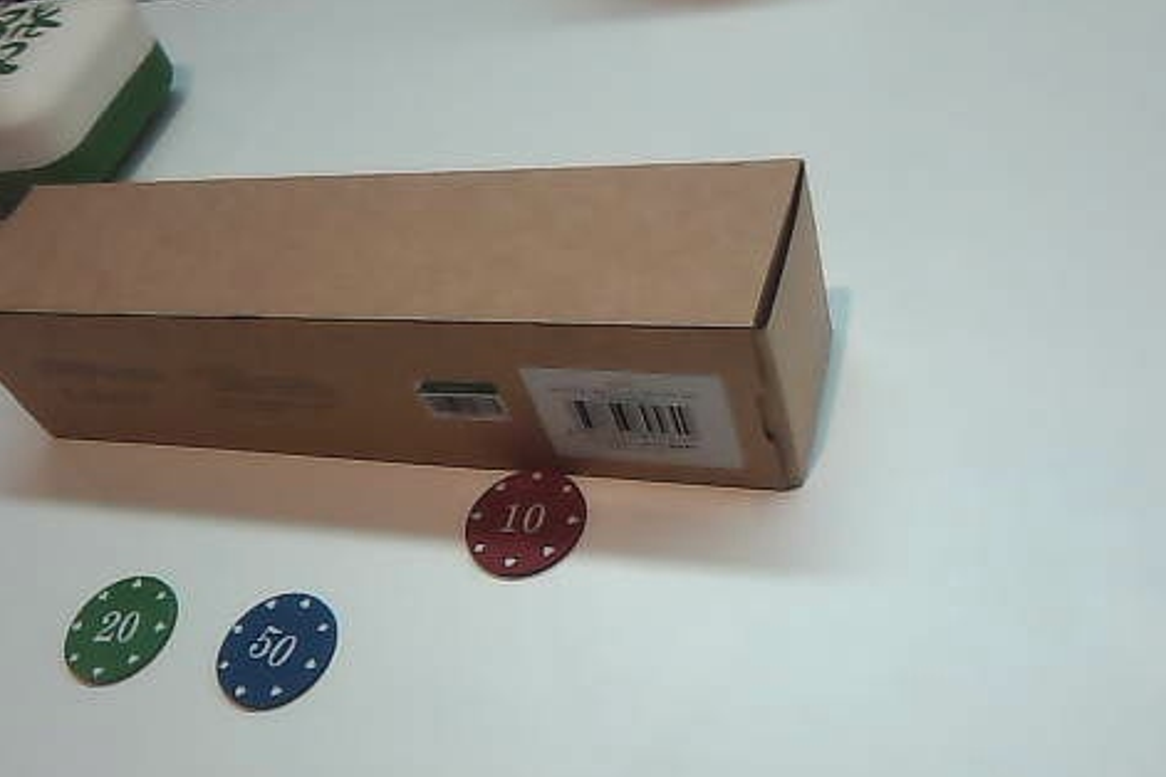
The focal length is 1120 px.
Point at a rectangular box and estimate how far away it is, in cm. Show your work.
Pixel: (372, 285)
Opposite edges: (379, 175), (389, 460)
Size in pixels = √((389 - 379)² + (460 - 175)²) = 285 px
Actual size ≈ 9.1 cm
Depth = focal length × actual size / size in pixels = 1120 × 9.1 / 285 = 35.8 cm
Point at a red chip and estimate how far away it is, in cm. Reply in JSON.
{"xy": [523, 525], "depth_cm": 34.7}
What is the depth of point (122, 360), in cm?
37.5
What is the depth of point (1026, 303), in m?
0.345
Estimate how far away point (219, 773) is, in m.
0.325
